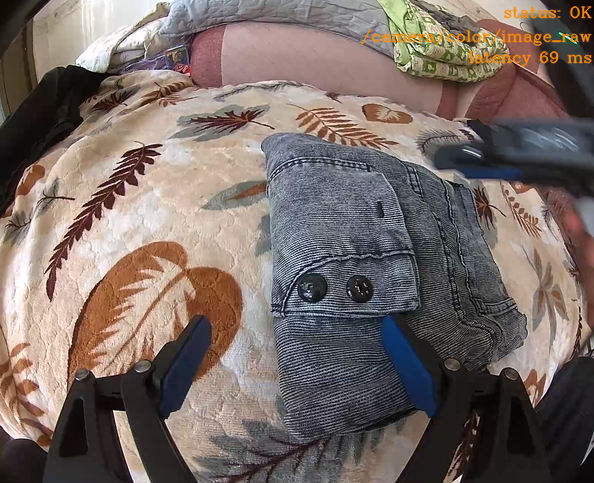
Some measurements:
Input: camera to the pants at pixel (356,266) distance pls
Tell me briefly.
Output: Roughly 4.6 inches.
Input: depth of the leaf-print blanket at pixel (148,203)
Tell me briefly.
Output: 7.6 inches.
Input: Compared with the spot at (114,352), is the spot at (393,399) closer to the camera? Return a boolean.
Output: True
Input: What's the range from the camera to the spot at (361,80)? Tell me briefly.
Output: Maybe 19.5 inches.
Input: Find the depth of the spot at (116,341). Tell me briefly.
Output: The camera is 4.4 inches from the spot at (116,341).
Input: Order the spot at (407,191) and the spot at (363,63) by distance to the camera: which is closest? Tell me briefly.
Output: The spot at (407,191) is nearer the lens.
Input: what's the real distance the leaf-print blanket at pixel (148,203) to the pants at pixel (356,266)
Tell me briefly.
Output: Around 7.7 inches, point to point.
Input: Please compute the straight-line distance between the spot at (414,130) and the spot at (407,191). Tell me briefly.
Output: Straight line: 12.6 inches.
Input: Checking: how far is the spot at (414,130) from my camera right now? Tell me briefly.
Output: 15.4 inches.
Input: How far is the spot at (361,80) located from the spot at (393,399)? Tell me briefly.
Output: About 25.6 inches apart.
